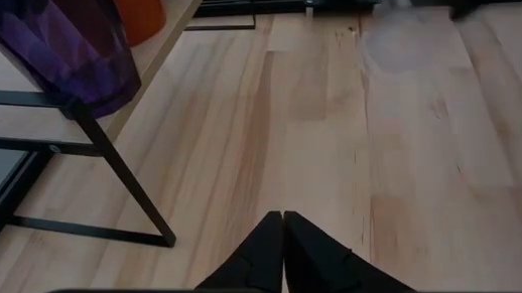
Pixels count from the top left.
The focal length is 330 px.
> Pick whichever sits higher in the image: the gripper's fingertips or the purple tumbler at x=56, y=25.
In the image, the purple tumbler at x=56, y=25 appears higher than the gripper's fingertips.
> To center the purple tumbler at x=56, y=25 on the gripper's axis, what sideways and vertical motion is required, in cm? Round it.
It's 12 centimetres to the left and 7 centimetres up in the gripper's frame.
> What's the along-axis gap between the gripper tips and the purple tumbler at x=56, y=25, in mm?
Roughly 95 millimetres.
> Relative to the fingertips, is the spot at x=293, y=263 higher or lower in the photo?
The spot at x=293, y=263 is lower in the photo.
